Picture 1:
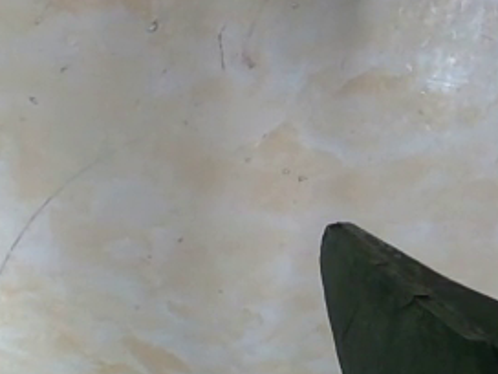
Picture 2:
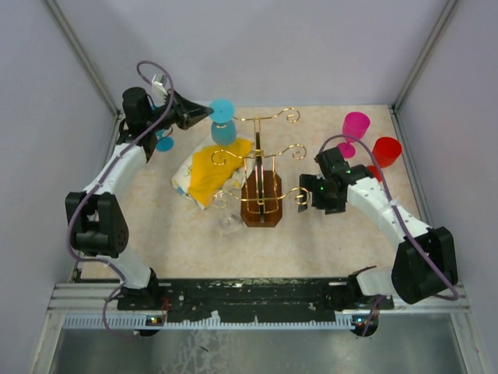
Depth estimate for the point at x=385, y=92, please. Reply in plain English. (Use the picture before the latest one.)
The camera sees the point at x=385, y=92 at a depth of 218 mm.

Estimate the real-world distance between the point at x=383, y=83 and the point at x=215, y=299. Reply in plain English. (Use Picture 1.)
The vector from the point at x=383, y=83 to the point at x=215, y=299 has a length of 105 mm.

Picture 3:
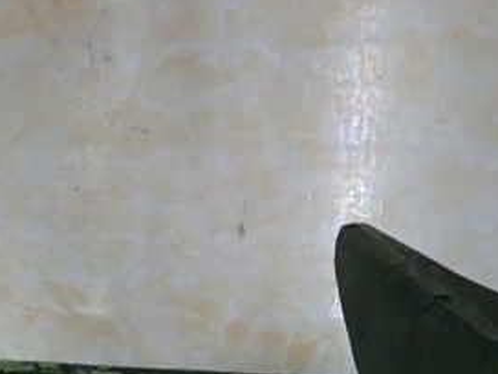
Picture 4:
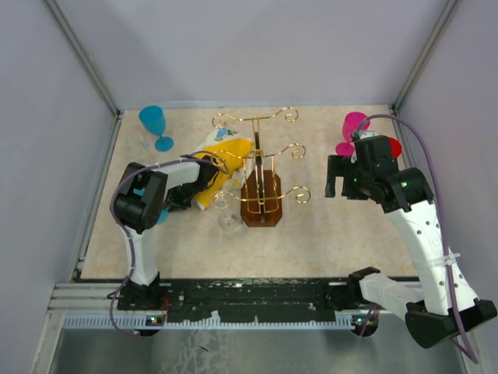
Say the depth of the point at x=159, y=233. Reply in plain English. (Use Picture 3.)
Seen from the camera, the point at x=159, y=233 lies at a depth of 397 mm.

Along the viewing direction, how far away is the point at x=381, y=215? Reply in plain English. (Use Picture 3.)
From the lens, the point at x=381, y=215 is about 398 mm away.

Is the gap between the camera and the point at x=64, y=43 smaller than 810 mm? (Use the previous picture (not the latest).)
Yes

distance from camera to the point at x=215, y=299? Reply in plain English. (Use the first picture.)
Along the camera's viewing axis, the point at x=215, y=299 is 272 mm out.

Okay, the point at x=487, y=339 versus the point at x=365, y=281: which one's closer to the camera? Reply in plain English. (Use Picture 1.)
In the comparison between the point at x=487, y=339 and the point at x=365, y=281, the closer to the camera is the point at x=487, y=339.

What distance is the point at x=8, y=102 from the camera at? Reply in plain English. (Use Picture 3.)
The camera depth at the point at x=8, y=102 is 374 mm.

